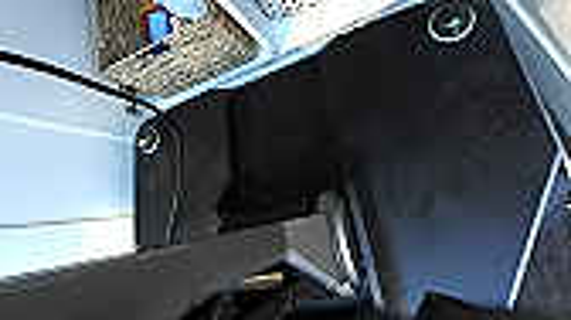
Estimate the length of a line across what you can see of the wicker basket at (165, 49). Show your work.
Real span ≈ 36.3 cm
Edge pixels: (100, 49), (253, 49)
Span in pixels = 253 - 100 = 153 px
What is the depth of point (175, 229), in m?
0.531
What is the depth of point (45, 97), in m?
0.584
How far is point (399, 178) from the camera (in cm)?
38.3
